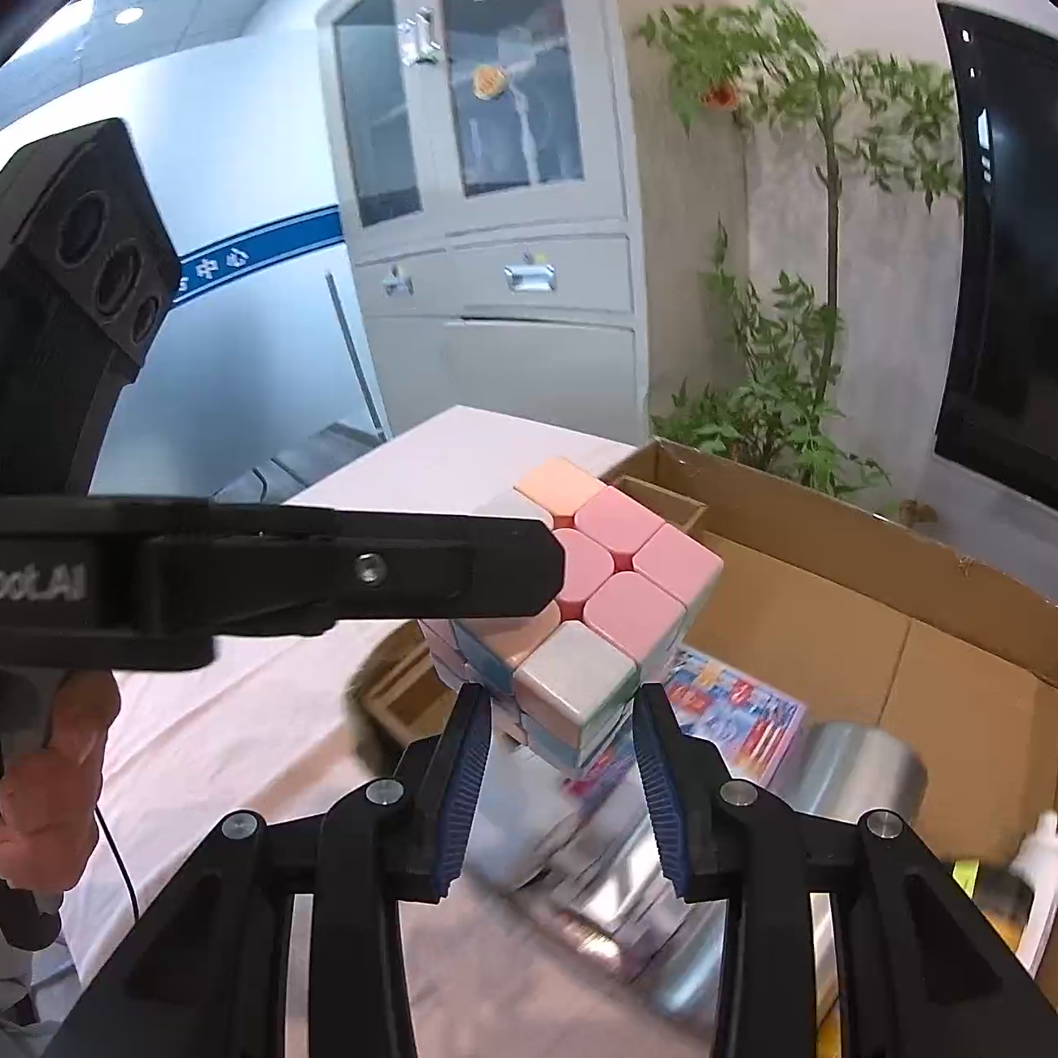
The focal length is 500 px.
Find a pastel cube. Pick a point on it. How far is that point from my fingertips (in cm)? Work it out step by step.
Where the fingertips would meet: at (561, 694), depth ≈ 12.9 cm
Pastel cube: at (611, 516), depth ≈ 14.0 cm
Ahead = object depth - fingertip depth = 14.0 - 12.9 = 1.1 cm
Right of the fingertips ≈ 1.4 cm
Down from the fingertips ≈ -4.8 cm
Total distance = √(ahead² + right² + down²) = √(1.1² + 1.4² + (-4.8)²) = 5.1 cm
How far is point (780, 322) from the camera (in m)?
0.83
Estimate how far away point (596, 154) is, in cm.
54.0
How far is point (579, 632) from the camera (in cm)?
11.6
